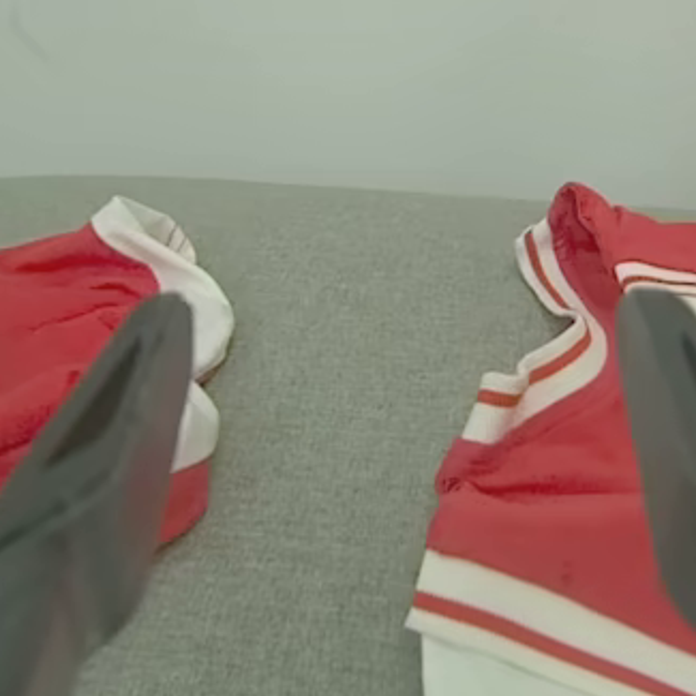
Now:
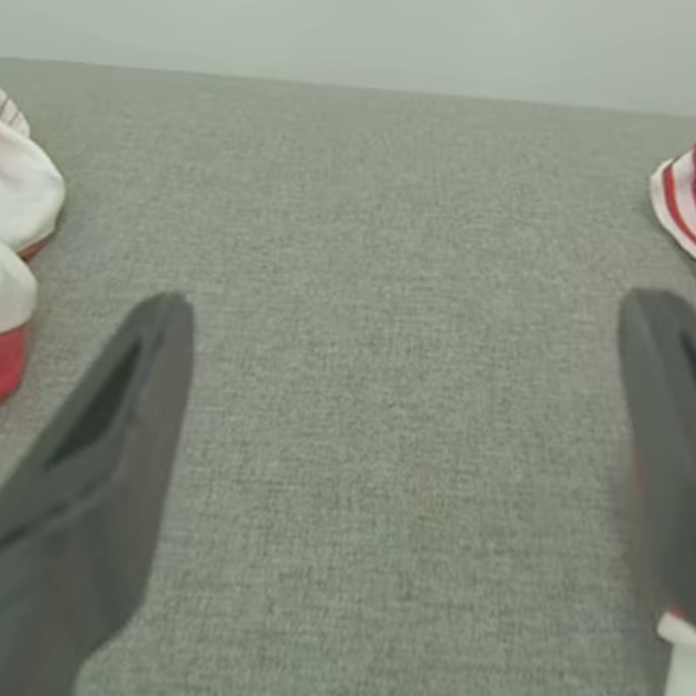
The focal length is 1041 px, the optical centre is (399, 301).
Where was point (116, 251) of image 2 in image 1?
[283, 376]
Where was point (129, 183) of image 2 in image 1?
[290, 307]
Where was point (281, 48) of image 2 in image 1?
[413, 155]
